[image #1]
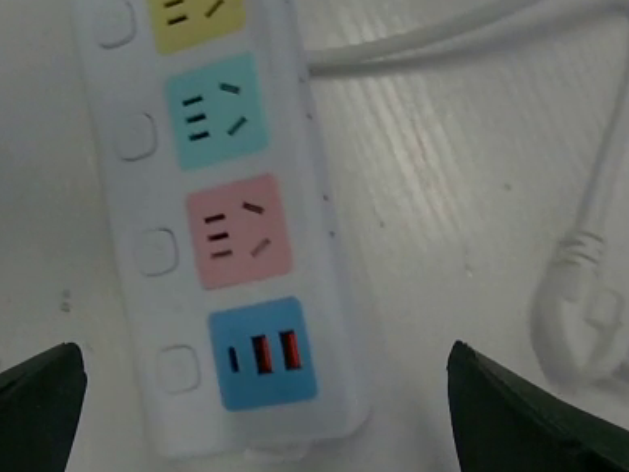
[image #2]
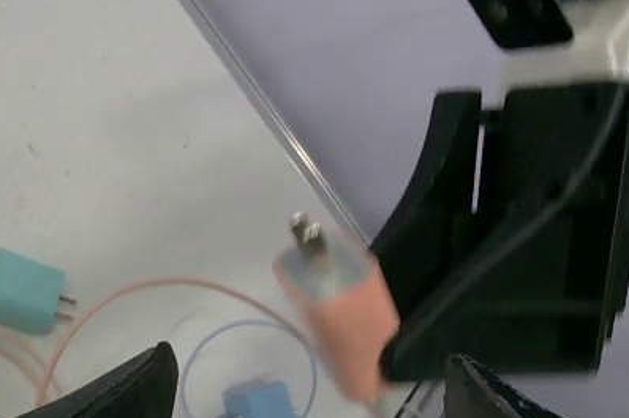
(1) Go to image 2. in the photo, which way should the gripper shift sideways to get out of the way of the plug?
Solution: Right.
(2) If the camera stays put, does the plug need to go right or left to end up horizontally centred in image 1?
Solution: Left.
